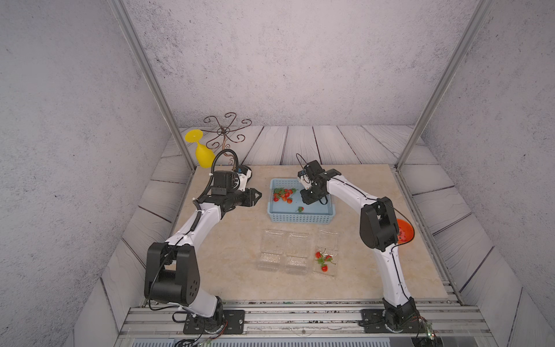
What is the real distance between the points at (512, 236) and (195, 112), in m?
1.26
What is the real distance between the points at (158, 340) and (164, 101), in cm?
91.3
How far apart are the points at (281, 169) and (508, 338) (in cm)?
105.1
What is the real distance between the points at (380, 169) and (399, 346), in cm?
81.9
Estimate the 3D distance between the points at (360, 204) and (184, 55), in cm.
84.1
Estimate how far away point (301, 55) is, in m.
0.85
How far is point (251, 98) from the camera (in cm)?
97.3
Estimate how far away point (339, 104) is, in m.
0.99
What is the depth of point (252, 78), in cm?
90.8
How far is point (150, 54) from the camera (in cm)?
83.1
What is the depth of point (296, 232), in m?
0.97
